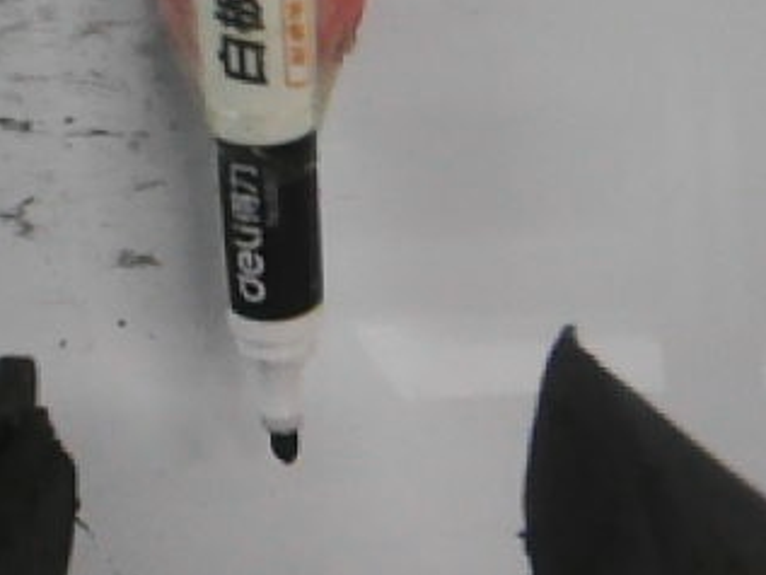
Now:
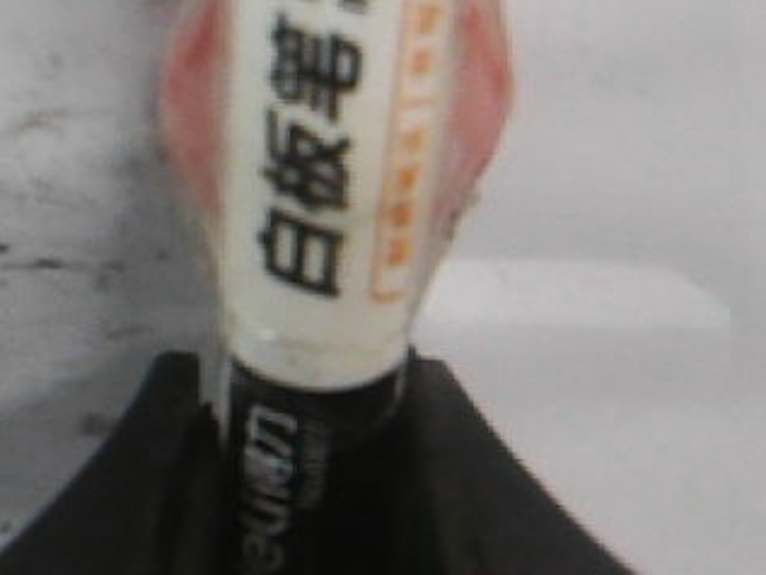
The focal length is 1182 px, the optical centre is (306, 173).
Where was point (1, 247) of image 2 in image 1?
[68, 119]
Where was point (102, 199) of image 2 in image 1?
[134, 84]
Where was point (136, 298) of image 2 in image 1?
[156, 158]
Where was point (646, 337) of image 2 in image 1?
[503, 190]
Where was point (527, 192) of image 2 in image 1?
[413, 79]
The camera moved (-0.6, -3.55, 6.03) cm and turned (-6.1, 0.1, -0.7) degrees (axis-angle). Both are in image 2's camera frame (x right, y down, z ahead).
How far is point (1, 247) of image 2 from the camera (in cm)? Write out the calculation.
Match in image 1: (68, 119)
Lens distortion: small
Corrected for the turn = (68, 119) rotated by (6.1, -0.1, 0.7) degrees = (65, -11)
Parallax in y = -11 − 247 = -258 px
Pixels from centre = -11 − 173 = -184 px
Depth = (focal length × move down − pixels from centre × move ahead) ÷ parallax = (1182 × (-3.55) − (-184) × 6.03) ÷ (-258) = (-4196.1 − (-1109.52)) ÷ (-258) = -3086.58 ÷ (-258) = 12.0 cm
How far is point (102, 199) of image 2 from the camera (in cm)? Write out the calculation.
Match in image 1: (134, 84)
Lens distortion: small
Corrected for the turn = (134, 84) rotated by (6.1, -0.1, 0.7) degrees = (131, -46)
Parallax in y = -46 − 199 = -245 px
Pixels from centre = -46 − 173 = -219 px
Depth = (focal length × move down − pixels from centre × move ahead) ÷ parallax = (1182 × (-3.55) − (-219) × 6.03) ÷ (-245) = (-4196.1 − (-1320.57)) ÷ (-245) = -2875.53 ÷ (-245) = 11.7 cm
